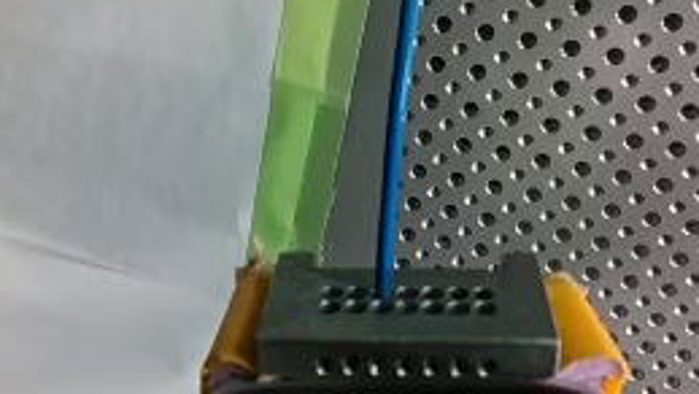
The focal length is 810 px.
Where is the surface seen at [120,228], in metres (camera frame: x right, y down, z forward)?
(-0.136, 0.018, 0.492)

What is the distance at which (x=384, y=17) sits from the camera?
0.38 m

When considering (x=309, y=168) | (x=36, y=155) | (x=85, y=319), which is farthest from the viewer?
(x=85, y=319)

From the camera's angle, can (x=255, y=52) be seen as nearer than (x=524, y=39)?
No

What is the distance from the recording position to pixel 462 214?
425 mm

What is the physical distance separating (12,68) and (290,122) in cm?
16.1

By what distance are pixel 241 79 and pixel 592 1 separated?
176mm

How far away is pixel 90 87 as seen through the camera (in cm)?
44.7

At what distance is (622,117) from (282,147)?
0.17 metres

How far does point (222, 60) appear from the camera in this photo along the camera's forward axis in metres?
0.41

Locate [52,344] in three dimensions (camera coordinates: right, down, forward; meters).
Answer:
(-0.196, 0.097, 0.557)

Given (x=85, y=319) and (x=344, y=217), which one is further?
(x=85, y=319)

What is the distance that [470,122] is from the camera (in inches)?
15.68

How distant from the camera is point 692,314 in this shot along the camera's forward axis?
0.42 m

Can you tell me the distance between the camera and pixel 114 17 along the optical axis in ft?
1.38

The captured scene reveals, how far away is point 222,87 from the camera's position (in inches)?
16.62

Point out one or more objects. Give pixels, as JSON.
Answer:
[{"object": "blue cable", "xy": [406, 63]}, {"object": "black connector", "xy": [408, 319]}]

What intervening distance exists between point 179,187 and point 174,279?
6.5cm
